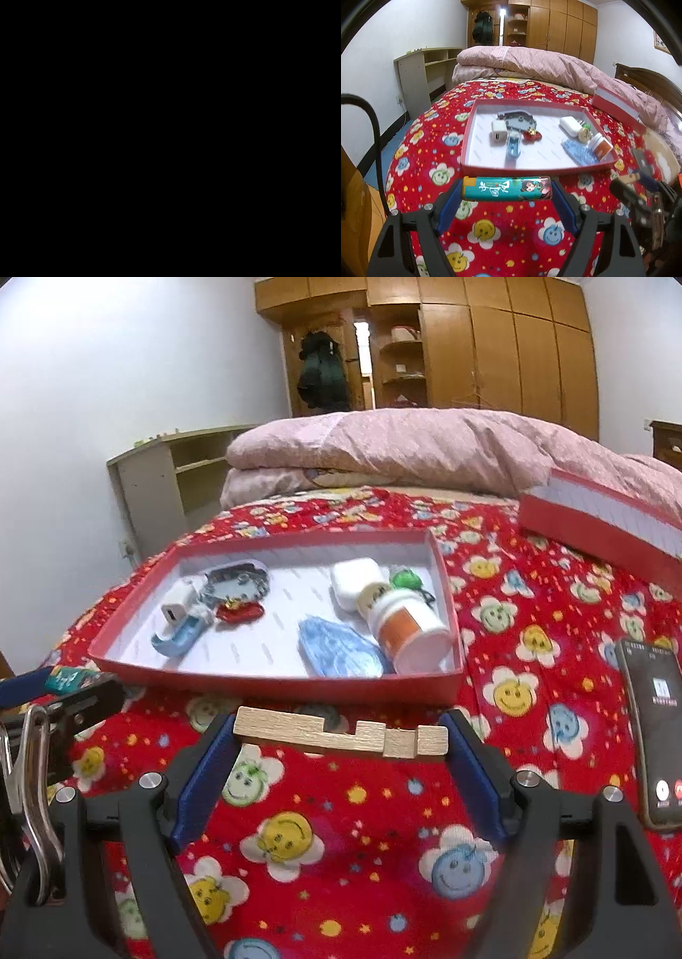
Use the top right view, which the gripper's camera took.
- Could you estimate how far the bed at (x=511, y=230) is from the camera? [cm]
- 13.5 cm
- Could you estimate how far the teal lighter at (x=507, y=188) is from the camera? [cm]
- 10.6 cm
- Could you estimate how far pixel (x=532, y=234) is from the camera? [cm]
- 13.1 cm
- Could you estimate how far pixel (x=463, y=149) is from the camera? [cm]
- 17.3 cm
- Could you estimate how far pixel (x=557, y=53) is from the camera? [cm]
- 69.5 cm
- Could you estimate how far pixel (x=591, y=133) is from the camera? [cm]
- 25.7 cm
